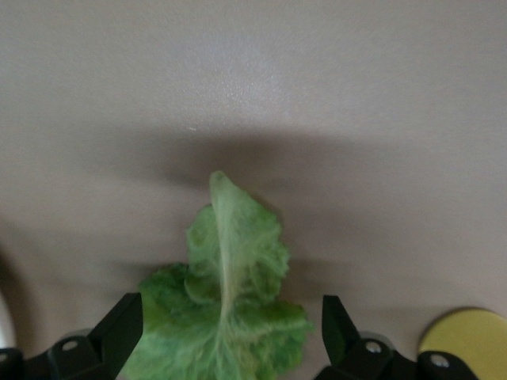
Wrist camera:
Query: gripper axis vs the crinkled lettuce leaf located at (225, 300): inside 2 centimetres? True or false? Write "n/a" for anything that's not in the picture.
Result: true
